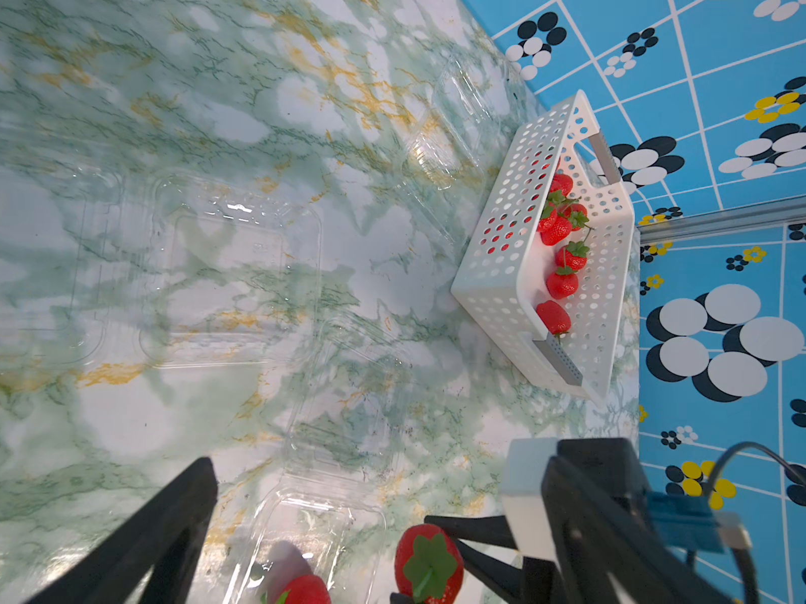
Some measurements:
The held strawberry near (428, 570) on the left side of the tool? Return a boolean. False
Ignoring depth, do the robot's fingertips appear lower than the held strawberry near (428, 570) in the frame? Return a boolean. False.
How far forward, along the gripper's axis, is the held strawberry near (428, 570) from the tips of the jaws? 3.5 cm.
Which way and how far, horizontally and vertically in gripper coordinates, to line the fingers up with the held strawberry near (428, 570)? 3.0 cm to the right; 12.3 cm down.
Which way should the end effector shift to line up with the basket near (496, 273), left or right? Right.
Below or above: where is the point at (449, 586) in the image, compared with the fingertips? Below.
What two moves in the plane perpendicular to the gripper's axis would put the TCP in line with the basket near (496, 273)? 11.5 cm to the right; 4.5 cm down.
